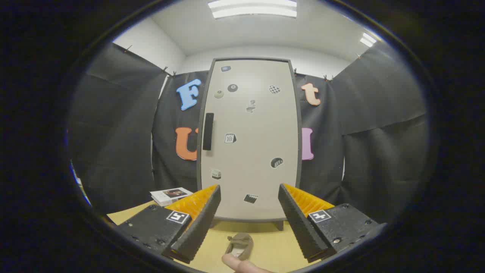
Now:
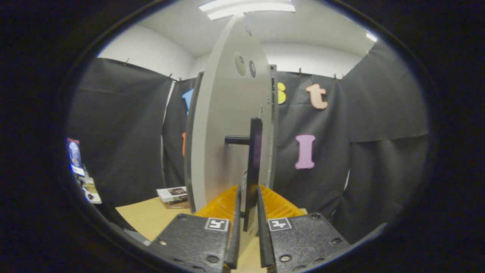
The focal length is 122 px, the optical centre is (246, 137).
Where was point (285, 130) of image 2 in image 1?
hidden
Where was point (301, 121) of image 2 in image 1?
hidden
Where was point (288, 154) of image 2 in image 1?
hidden
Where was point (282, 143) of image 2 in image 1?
hidden
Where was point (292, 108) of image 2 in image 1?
hidden
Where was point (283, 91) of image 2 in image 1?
hidden
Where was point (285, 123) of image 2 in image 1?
hidden
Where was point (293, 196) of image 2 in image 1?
hidden
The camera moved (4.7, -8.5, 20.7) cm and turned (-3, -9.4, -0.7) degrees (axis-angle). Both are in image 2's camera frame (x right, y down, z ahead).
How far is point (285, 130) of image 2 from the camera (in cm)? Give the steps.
Same point in image 1: hidden, so can't triangulate
Depth ≈ 92.3 cm
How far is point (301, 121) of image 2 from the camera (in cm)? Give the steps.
Same point in image 1: hidden, so can't triangulate
Depth ≈ 89.4 cm
